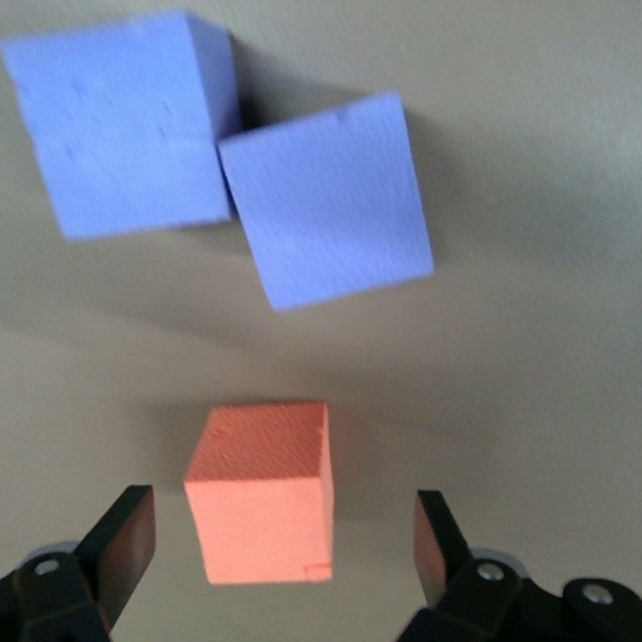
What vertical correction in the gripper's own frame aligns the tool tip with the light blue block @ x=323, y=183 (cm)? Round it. 11 cm up
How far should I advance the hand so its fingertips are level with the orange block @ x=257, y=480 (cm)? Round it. Approximately 6 cm
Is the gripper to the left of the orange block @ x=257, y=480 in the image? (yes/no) No
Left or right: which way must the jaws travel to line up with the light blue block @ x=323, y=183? Right
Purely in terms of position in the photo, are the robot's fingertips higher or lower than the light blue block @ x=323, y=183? Lower
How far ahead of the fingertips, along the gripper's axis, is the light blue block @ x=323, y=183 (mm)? Approximately 13 mm
